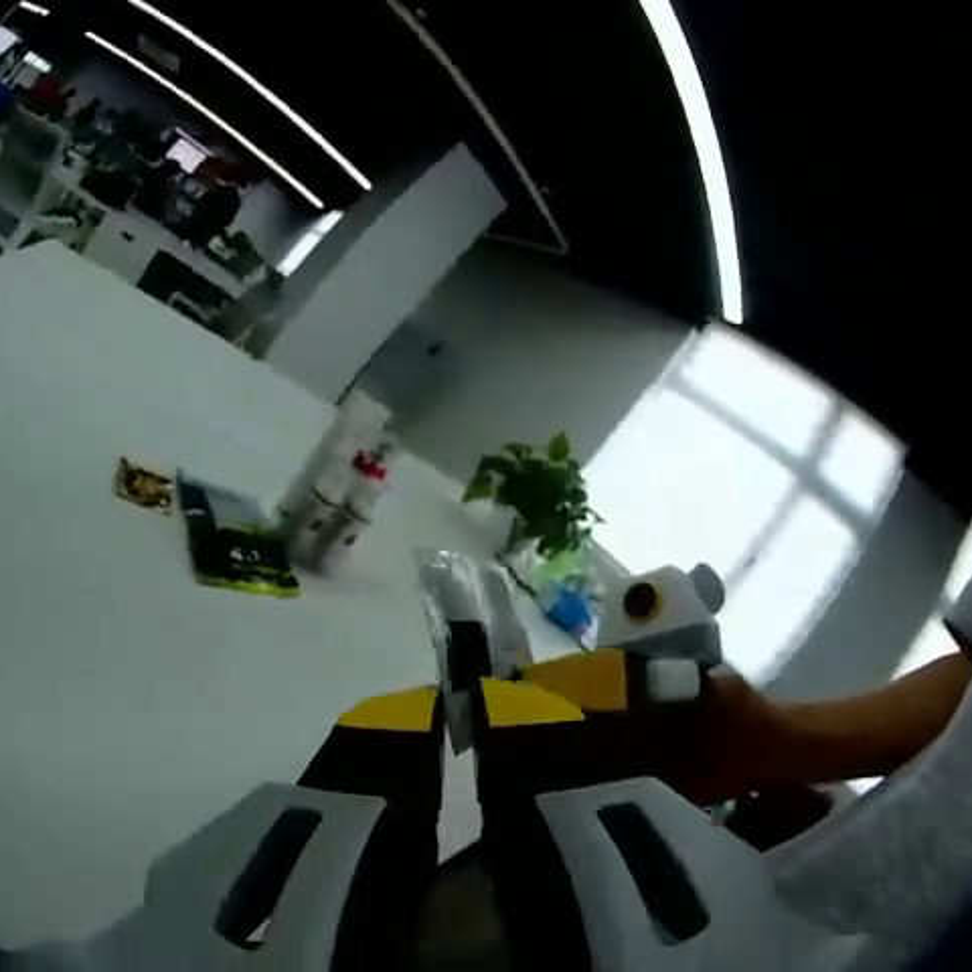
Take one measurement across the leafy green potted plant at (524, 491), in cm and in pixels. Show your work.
Real size ~ 37.6 cm
Endpoints: (507, 444), (549, 558)
Size in the image = sqrt((549 - 507)**2 + (558 - 444)**2) = 121 px
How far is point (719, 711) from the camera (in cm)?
18.7
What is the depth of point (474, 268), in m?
3.73
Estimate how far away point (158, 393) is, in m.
0.48
